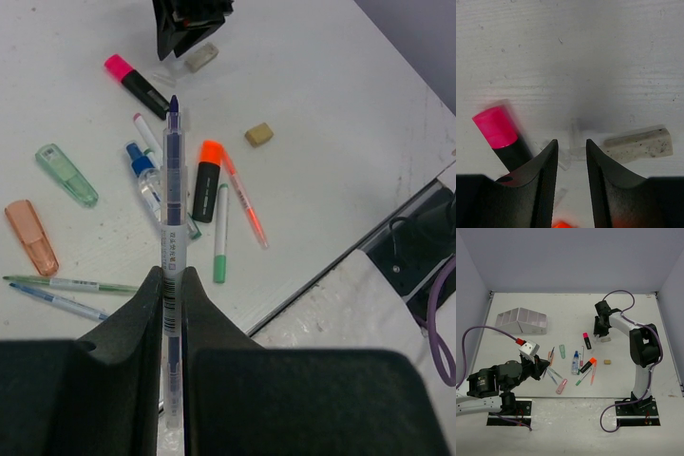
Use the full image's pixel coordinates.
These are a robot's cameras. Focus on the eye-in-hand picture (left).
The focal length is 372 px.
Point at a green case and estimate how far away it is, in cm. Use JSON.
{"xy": [68, 174], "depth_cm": 40.4}
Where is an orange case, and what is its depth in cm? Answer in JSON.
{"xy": [32, 236], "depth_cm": 37.2}
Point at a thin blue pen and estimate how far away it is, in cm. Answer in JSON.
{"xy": [173, 181], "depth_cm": 13.4}
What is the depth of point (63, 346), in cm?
3.8
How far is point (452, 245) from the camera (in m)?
0.447
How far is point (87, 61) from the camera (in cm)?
47.3
